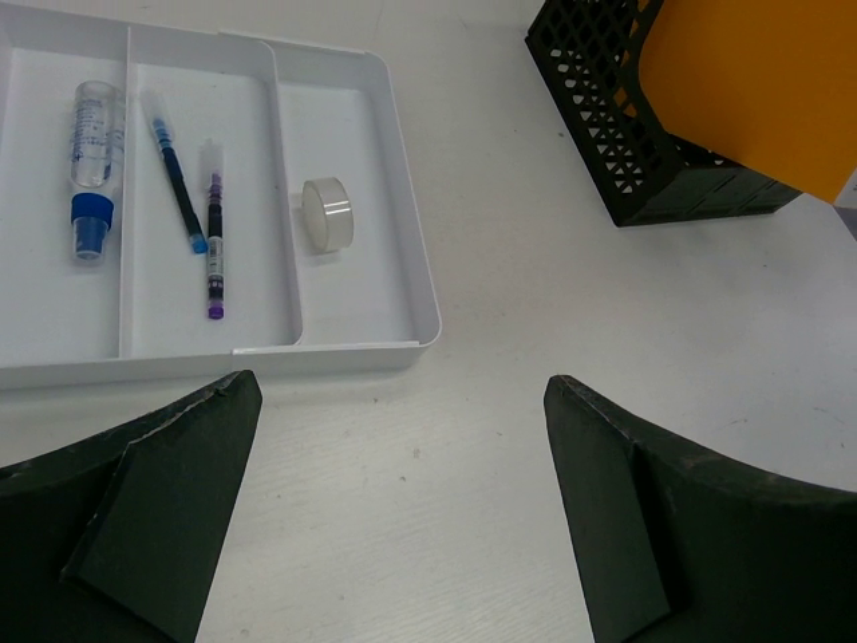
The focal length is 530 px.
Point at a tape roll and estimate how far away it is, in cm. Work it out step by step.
Position in the image: (328, 213)
Endpoints: (321, 178), (335, 249)
Span in the image = √((335 − 321)² + (249 − 178)²) = 72 px
True span ≈ 5.0 cm
Distance from the camera = focal length × true span / span in the image = 530 × 5.0 / 72 = 36.8 cm
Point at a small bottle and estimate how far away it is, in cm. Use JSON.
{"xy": [99, 103], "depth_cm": 35.0}
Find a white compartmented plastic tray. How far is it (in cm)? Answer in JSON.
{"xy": [299, 113], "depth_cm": 44.1}
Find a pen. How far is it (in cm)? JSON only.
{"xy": [150, 99], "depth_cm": 39.4}
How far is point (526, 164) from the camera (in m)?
0.510
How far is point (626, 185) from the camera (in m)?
0.506
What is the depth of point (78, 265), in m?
0.329
